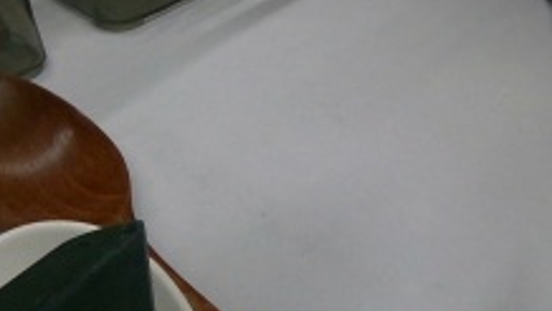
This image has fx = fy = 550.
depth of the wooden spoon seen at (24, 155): 6.4in
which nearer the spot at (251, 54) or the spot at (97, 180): the spot at (97, 180)
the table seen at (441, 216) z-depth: 6.7in
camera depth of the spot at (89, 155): 6.6in
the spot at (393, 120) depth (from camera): 7.9in
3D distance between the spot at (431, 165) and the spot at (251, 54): 3.3in
